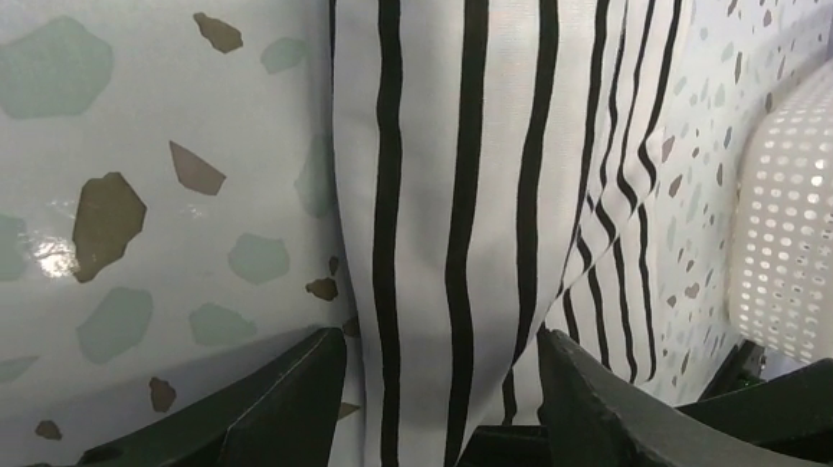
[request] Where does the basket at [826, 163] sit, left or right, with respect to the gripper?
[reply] right
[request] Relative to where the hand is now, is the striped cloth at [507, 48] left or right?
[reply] right
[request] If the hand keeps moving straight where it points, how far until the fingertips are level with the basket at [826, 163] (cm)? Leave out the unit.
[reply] 20.2
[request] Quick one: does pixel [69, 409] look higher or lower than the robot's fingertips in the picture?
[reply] lower
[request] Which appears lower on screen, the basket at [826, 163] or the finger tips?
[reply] the finger tips
